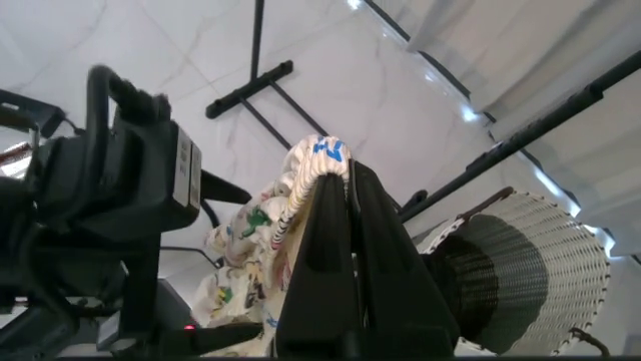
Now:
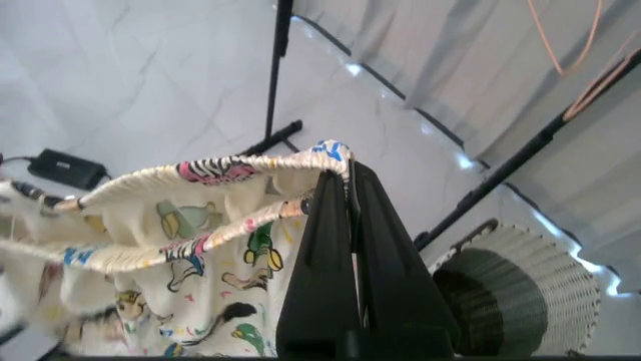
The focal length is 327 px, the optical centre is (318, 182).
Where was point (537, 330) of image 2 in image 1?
[535, 299]
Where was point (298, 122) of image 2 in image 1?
[289, 64]
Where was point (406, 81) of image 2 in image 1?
[411, 20]
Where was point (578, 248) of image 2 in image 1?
[576, 209]
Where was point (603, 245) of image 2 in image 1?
[605, 209]
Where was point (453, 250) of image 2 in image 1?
[460, 220]
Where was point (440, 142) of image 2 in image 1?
[444, 92]
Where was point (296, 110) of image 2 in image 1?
[286, 49]
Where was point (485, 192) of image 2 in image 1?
[501, 157]
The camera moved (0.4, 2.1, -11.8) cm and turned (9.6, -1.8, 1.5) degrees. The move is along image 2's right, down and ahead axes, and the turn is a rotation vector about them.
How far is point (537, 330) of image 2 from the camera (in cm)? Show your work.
Match in image 1: (535, 299)
Lens distortion: small
Corrected for the turn = (535, 299) rotated by (-9.6, 1.8, -1.5) degrees = (572, 362)
Disparity in x = 572 - 537 = 35 px
Pixels from centre = 572 - 318 = 254 px
Depth = (focal length × move right - pixels from centre × move ahead) / disparity = (327 × 0.4 - 254 × (-11.8)) / 35 = (130.8 - (-2997.2)) / 35 = 3128 / 35 = 89.4 cm
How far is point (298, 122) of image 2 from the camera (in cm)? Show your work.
Match in image 1: (289, 64)
Lens distortion: small
Corrected for the turn = (289, 64) rotated by (-9.6, 1.8, -1.5) degrees = (298, 124)
Disparity in y = 124 - 122 = 2 px, too small to triangulate
Depth ≈ 145.8 cm
